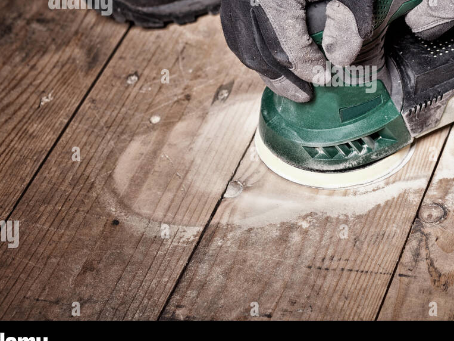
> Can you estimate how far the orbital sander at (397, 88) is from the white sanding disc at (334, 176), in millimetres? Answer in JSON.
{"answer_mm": 95}
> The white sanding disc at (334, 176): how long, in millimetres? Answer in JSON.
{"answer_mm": 119}
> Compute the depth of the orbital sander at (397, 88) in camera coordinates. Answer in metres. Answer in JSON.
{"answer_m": 0.929}
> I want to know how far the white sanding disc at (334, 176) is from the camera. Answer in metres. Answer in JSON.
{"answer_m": 0.945}
